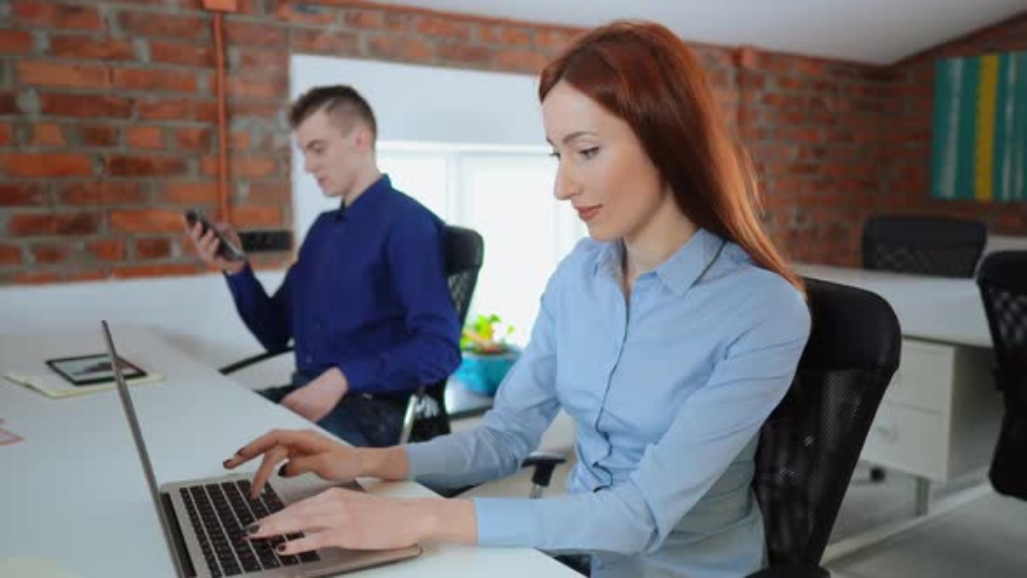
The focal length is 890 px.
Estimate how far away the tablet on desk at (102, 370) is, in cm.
188.7
